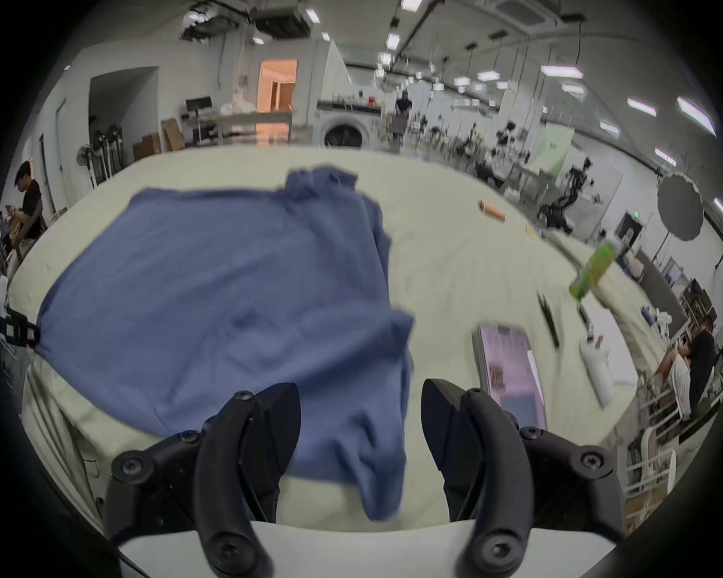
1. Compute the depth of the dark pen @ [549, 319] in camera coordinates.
0.264 m
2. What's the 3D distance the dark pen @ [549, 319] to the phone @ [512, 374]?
0.163 m
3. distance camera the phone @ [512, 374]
0.189 m
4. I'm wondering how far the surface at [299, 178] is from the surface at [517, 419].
0.502 m
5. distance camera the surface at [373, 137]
1.662 m
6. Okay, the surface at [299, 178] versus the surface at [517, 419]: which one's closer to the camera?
the surface at [517, 419]
